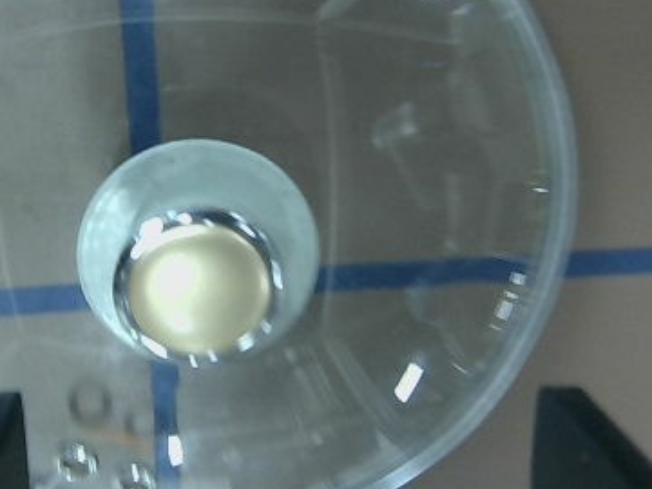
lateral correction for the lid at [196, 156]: left
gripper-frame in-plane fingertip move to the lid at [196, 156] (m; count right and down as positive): [-0.019, -0.035]
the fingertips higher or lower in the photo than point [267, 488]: higher
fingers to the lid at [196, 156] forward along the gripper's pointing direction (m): 0.083
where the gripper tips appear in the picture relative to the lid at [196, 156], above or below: below
